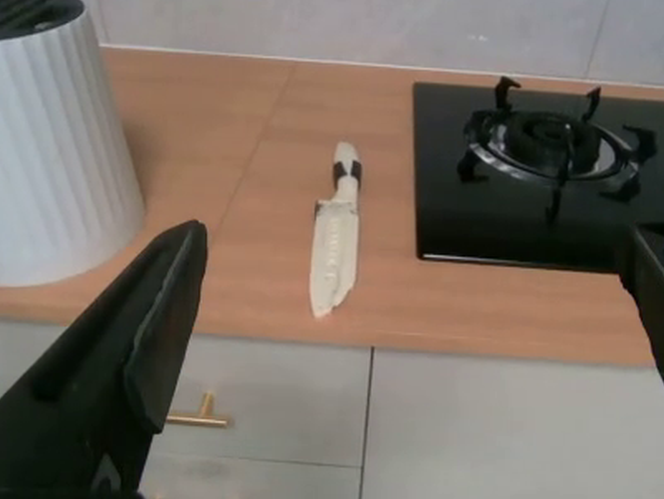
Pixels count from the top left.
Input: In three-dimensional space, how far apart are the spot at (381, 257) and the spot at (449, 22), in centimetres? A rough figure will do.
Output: Around 48 centimetres.
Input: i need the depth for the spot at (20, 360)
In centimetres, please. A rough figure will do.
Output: Its depth is about 50 centimetres.
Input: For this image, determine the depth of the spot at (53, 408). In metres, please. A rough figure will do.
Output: The depth is 0.08 metres.
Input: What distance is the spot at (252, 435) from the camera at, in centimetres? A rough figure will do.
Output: I'd say 58 centimetres.
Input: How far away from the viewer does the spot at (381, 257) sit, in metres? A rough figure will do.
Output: Maybe 0.50 metres.
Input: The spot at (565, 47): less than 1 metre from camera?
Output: yes
